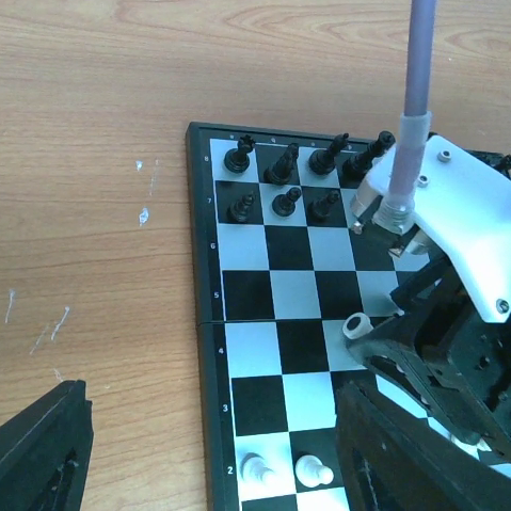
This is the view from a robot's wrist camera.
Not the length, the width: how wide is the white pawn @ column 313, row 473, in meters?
0.019 m

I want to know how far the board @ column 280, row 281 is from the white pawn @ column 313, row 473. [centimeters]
11.1 cm

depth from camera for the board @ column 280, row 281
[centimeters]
26.7 cm

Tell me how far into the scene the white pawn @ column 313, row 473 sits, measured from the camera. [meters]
0.224 m

